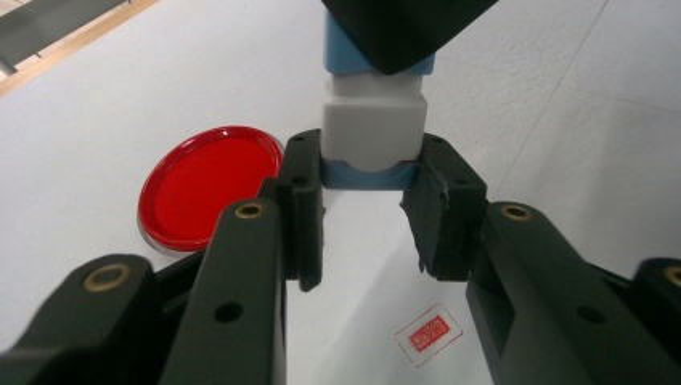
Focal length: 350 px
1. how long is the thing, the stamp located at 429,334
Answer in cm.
2.2
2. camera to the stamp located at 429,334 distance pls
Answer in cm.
12.8
